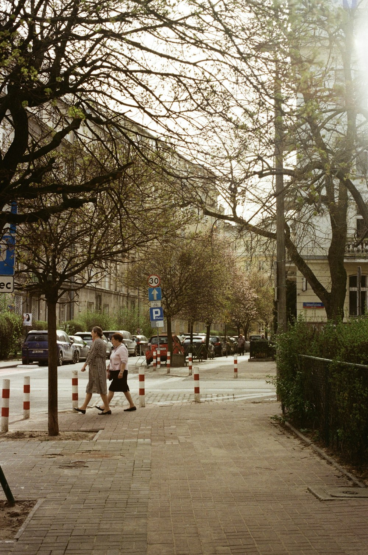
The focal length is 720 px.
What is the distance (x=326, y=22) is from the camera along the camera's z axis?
7.33 metres

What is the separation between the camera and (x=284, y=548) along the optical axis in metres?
5.50

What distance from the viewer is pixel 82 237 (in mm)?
12914

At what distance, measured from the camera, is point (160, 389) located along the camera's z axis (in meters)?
21.9

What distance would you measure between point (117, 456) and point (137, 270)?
29776 millimetres

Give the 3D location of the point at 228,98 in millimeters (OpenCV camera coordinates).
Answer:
(460, -1846, 7434)

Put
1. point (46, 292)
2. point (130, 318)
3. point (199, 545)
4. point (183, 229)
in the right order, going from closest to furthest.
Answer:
1. point (199, 545)
2. point (46, 292)
3. point (183, 229)
4. point (130, 318)

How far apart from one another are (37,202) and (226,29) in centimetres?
428

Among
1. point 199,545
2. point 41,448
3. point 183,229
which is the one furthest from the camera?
point 183,229

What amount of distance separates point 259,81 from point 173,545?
4.28 meters

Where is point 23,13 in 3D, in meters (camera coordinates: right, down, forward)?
(-1.54, -2.54, 6.93)

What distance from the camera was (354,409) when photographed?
8.12 metres

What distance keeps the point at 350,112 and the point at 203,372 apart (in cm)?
1770

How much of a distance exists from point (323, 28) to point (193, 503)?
17.1 feet

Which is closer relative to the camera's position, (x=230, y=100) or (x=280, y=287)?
(x=230, y=100)

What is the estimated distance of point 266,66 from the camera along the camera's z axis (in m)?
6.90

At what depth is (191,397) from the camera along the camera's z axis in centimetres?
1908

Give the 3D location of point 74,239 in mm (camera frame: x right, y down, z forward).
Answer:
(-1905, -656, 12570)

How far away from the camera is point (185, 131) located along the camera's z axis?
25.9 feet

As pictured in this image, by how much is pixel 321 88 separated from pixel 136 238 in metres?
6.46

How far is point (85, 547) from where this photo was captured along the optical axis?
217 inches

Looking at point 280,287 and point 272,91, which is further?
point 280,287

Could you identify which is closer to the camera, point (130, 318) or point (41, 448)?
point (41, 448)
